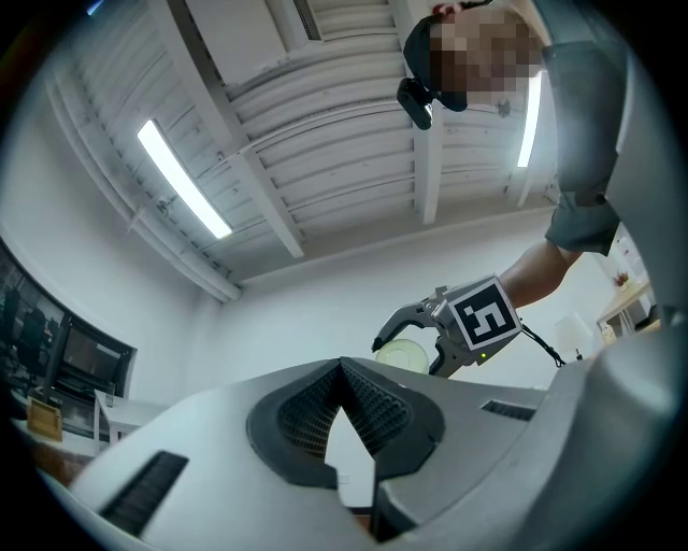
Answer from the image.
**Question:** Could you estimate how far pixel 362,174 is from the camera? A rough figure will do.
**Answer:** 1.3 metres.

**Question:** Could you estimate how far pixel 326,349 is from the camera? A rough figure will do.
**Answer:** 1.2 metres.

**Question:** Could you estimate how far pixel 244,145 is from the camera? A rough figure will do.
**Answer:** 0.9 metres.

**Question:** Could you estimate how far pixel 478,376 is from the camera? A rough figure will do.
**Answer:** 0.8 metres.

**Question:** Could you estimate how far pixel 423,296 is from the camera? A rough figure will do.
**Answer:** 1.2 metres.

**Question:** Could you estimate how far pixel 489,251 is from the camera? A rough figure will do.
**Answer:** 1.2 metres.

